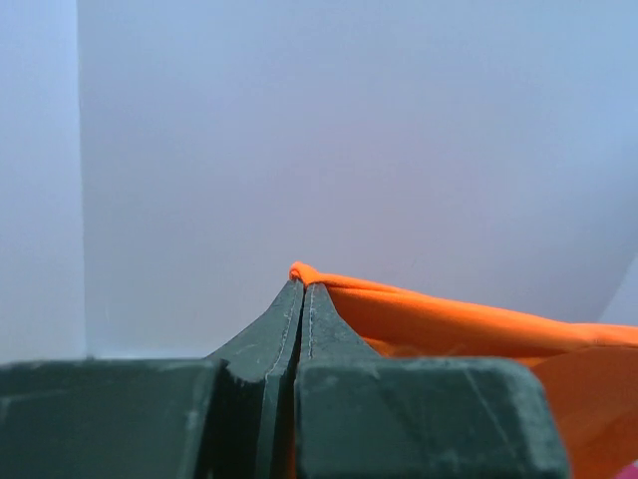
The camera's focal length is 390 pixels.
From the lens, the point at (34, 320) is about 57.0 centimeters away.
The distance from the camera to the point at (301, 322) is 10.1 centimeters.
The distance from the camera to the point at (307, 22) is 62.8 centimeters.
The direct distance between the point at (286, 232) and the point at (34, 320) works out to 43.3 centimeters.
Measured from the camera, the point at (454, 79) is 69.4 centimeters away.
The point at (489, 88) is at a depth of 70.8 centimeters.
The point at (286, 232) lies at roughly 77.6 centimeters from the camera.
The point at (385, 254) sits 82.5 centimeters from the camera.
